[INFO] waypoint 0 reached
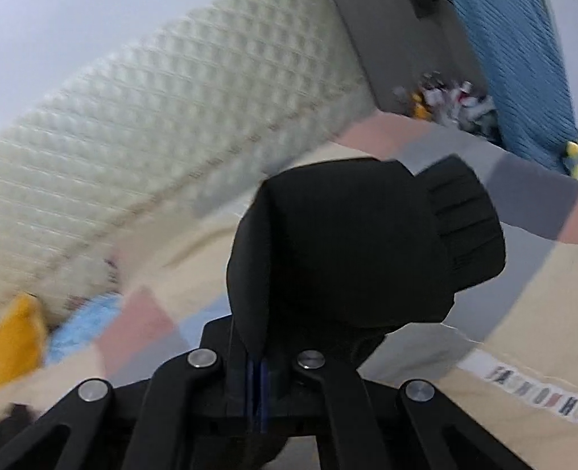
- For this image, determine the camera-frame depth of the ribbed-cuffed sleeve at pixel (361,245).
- 104 mm.
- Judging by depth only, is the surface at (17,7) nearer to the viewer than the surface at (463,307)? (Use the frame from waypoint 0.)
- Nope.
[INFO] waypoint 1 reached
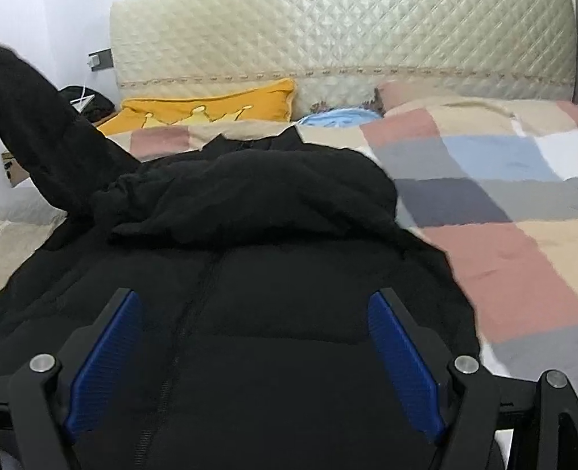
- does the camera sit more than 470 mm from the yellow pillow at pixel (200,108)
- Yep.
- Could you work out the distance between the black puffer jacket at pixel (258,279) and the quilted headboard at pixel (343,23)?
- 916 mm.
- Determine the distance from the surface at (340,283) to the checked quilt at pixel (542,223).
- 405 mm.
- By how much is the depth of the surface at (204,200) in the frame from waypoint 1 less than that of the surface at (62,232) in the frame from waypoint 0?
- 298 mm.
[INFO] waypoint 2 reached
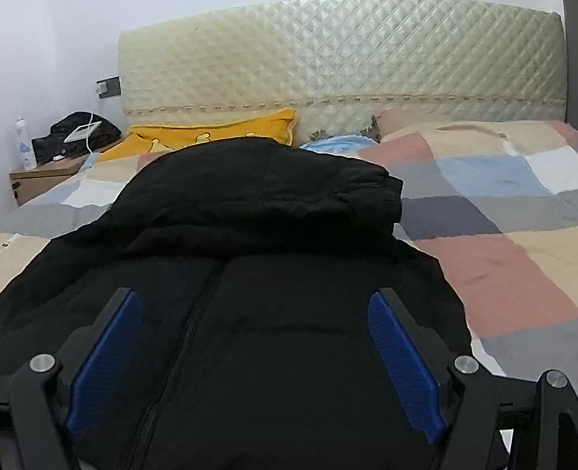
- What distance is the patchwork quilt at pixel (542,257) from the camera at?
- 458 mm.
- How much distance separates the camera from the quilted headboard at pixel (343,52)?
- 1024 mm.
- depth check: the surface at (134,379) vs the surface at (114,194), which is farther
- The surface at (114,194).
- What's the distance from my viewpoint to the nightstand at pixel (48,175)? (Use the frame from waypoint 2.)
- 1069 mm.
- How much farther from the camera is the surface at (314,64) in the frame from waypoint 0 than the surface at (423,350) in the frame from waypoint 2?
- 709 mm.
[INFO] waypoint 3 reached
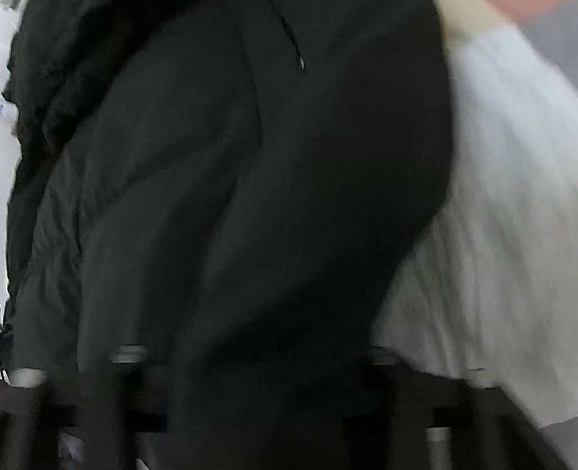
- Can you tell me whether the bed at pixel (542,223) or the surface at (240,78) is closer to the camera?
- The bed at pixel (542,223).
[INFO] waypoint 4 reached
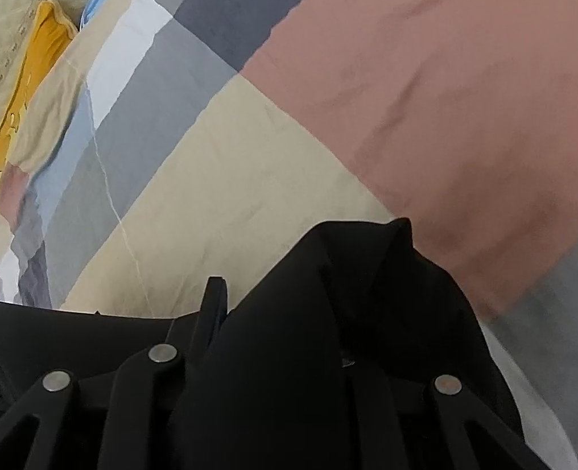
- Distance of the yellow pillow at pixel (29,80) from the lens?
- 523 mm.
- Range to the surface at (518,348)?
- 125 mm.
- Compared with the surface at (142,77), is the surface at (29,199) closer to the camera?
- Nope.
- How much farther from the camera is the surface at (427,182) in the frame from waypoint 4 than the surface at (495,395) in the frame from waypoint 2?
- 93 mm.
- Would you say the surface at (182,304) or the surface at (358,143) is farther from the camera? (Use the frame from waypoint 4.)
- The surface at (182,304).
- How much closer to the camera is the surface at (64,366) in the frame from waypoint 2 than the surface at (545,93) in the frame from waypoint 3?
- 41 mm.
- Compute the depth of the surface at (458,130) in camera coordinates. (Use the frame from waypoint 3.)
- 134 mm.
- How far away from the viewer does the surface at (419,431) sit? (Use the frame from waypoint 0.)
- 59 mm.
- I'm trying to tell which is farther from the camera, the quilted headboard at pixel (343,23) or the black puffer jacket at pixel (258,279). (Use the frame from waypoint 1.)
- The quilted headboard.
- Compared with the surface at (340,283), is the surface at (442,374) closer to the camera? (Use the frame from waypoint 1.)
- Yep.
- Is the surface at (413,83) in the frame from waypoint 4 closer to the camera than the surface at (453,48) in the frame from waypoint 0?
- Yep.
